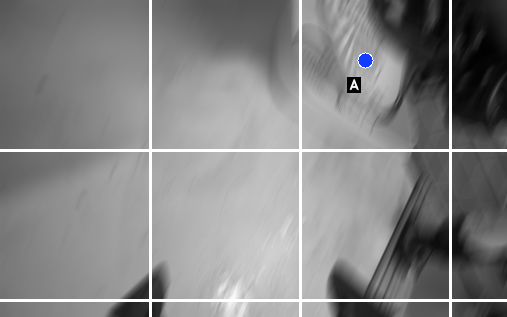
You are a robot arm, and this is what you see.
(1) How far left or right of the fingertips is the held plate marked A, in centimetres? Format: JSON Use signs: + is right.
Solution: {"right_cm": 10.7}
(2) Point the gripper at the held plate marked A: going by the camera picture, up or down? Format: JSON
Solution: {"result": "up"}
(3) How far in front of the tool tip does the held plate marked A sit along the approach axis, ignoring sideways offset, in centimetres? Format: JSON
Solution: {"result_cm": 12.4}
